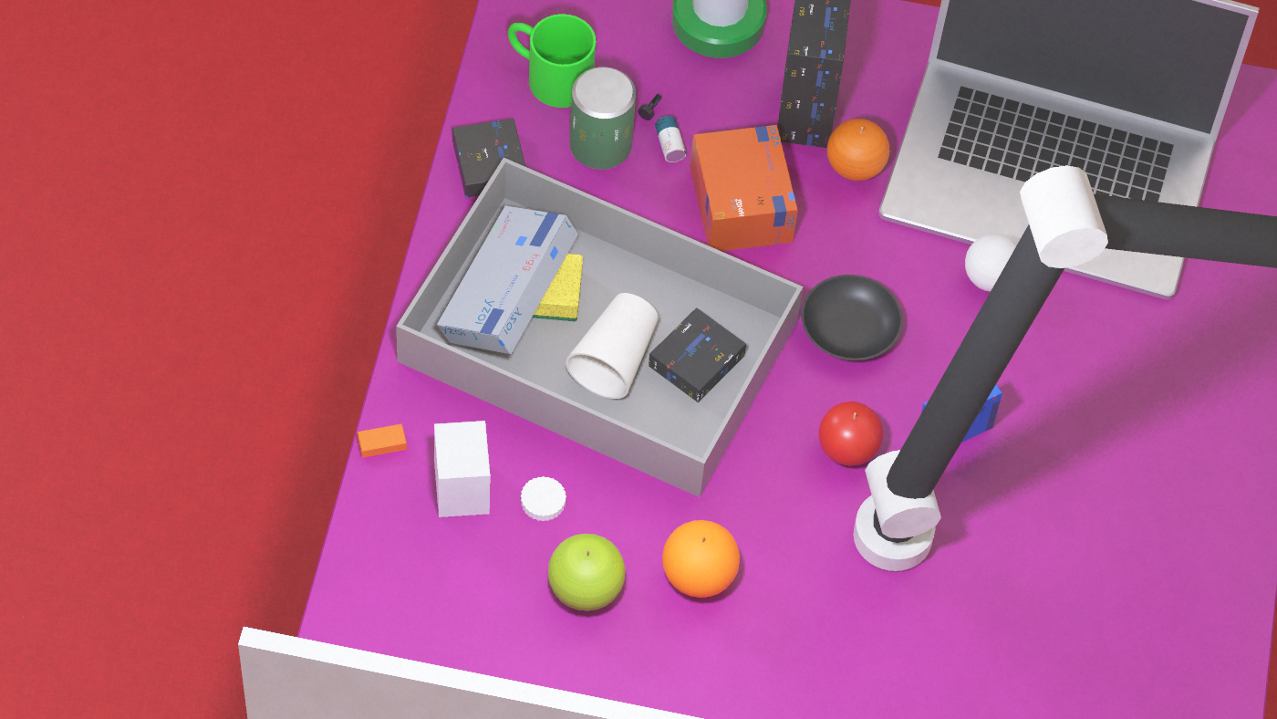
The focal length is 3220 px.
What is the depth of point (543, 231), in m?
3.63
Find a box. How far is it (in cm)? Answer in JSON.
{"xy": [484, 151], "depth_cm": 376.9}
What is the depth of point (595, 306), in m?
3.69
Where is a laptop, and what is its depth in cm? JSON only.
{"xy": [1067, 108], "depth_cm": 386.3}
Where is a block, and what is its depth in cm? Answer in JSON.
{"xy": [381, 441], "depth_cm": 357.0}
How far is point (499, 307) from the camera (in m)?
3.58
